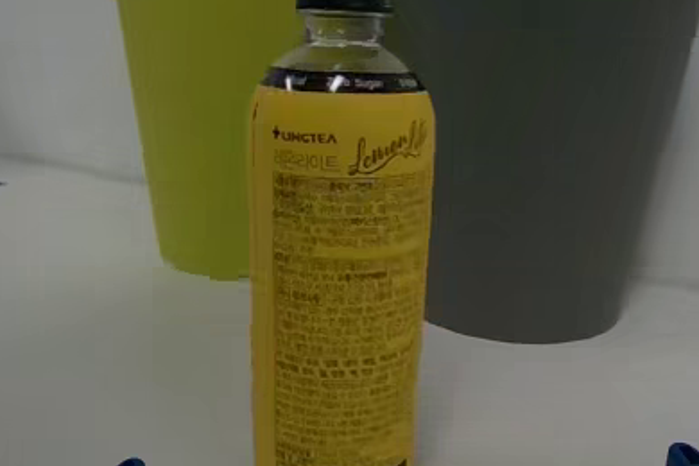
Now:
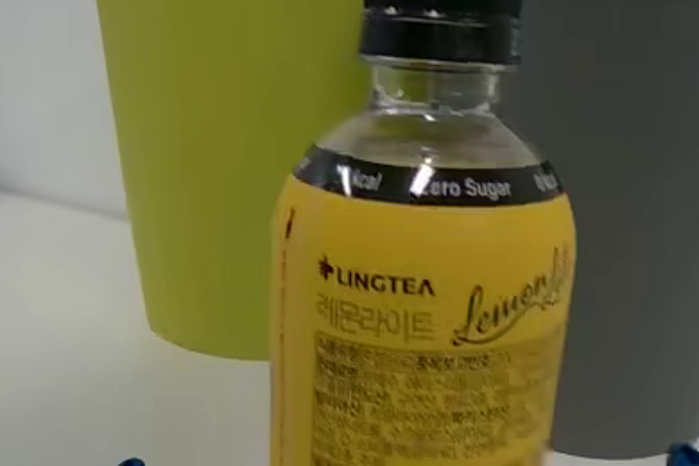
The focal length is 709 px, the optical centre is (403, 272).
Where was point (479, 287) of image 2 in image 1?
[363, 138]
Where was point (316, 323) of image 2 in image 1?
[272, 167]
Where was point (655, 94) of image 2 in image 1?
[540, 47]
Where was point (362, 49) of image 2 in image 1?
[298, 6]
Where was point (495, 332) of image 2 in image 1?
[375, 168]
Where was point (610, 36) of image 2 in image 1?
[504, 4]
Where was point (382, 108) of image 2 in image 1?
[312, 41]
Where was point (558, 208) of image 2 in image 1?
[417, 98]
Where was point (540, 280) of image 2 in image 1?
[402, 139]
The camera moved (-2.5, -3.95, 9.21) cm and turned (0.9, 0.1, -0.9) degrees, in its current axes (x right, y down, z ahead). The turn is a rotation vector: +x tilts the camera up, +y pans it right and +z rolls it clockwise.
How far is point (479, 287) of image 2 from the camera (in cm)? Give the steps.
Same point in image 1: (363, 138)
Lens distortion: small
Corrected for the turn = (363, 138) rotated by (-0.9, -0.1, 0.9) degrees = (364, 149)
Shift in y = 149 - 287 = -138 px
Pixels from centre = 149 - 272 = -123 px
Depth = (focal length · move down - pixels from centre · move ahead) / shift = (709 · (-3.95) - (-123) · 9.21) / (-138) = (-2800.55 - (-1132.83)) / (-138) = -1667.72 / (-138) = 12.1 cm
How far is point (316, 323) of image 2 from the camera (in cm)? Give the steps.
Same point in image 1: (272, 167)
Lens distortion: small
Corrected for the turn = (272, 167) rotated by (-0.9, -0.1, 0.9) degrees = (273, 176)
Shift in y = 176 - 323 = -147 px
Pixels from centre = 176 - 272 = -96 px
Depth = (focal length · move down - pixels from centre · move ahead) / shift = (709 · (-3.95) - (-96) · 9.21) / (-147) = (-2800.55 - (-884.16)) / (-147) = -1916.39 / (-147) = 13.0 cm
